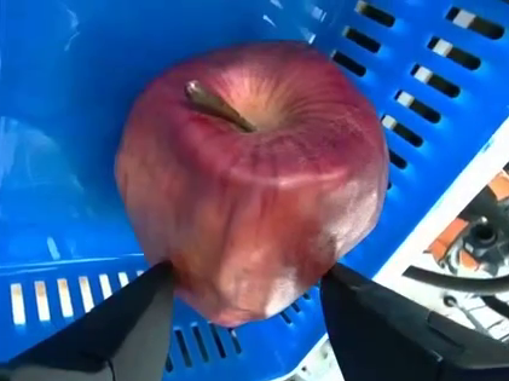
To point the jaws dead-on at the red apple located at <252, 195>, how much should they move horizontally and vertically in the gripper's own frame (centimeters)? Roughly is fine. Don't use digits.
Zero centimetres left; three centimetres up.
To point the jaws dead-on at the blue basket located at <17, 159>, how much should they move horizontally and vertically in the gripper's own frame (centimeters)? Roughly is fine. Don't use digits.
Eight centimetres left; three centimetres up.
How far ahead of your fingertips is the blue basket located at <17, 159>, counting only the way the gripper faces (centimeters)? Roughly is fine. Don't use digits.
Four centimetres.
